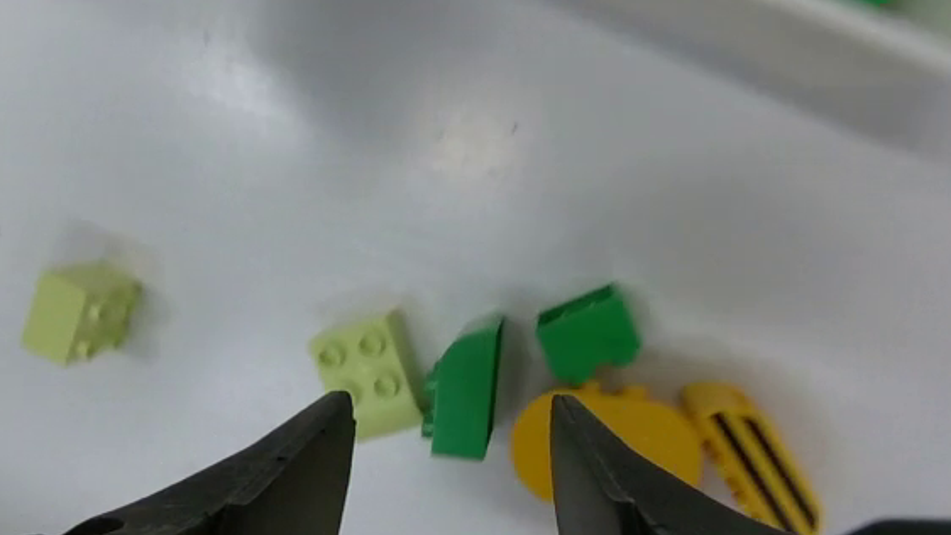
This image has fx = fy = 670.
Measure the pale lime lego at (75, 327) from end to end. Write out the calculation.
True size ≈ 4.3 cm
Opposite edges: (63, 365), (98, 262)
Size in the image = √((98 - 63)² + (365 - 262)²) = 109 px
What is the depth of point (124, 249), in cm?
26.6
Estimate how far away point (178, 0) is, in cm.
24.3
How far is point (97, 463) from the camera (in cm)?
28.7
